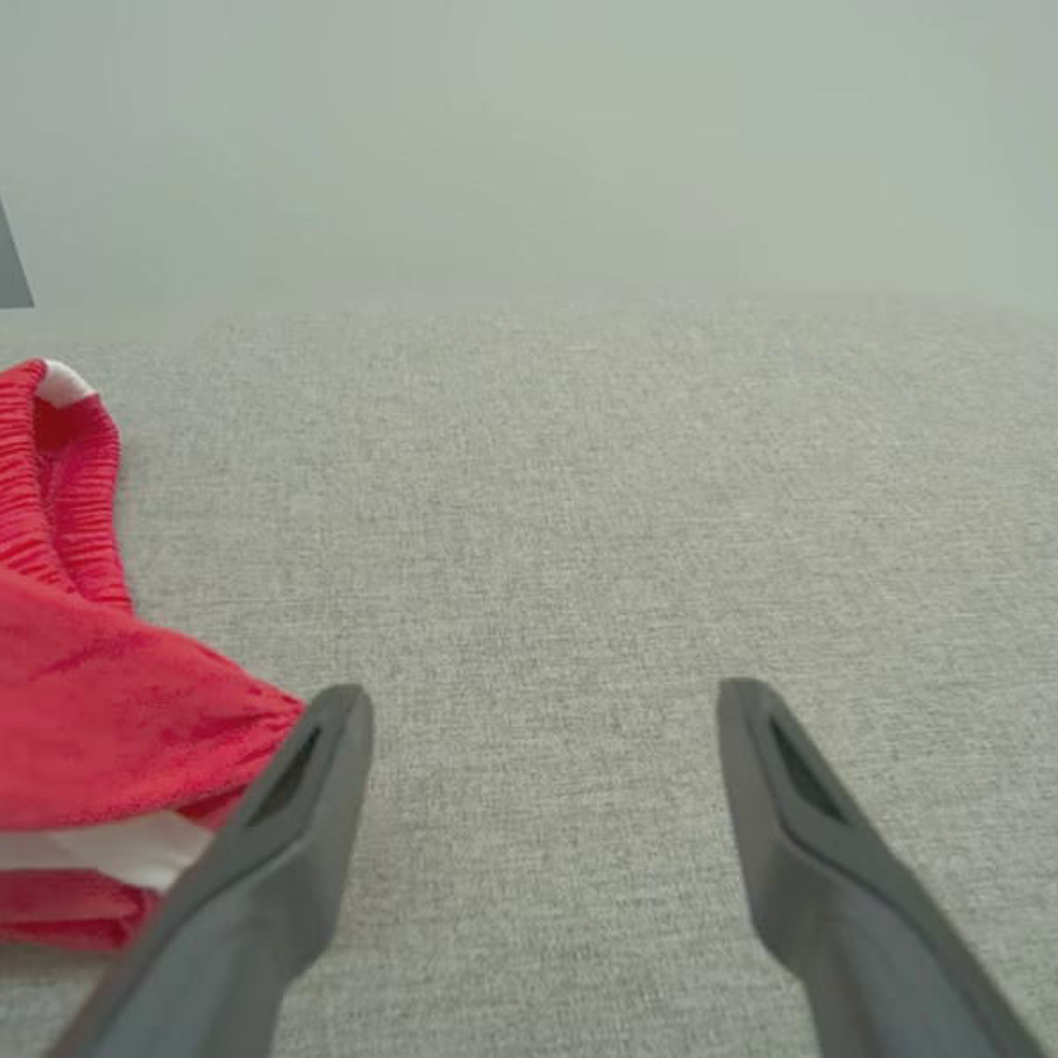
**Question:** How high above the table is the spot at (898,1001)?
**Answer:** It's 8.0 cm up.

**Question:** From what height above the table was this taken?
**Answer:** It's 14.6 cm up.

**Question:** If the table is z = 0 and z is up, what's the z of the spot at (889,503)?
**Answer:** Its height is 0.0 cm.

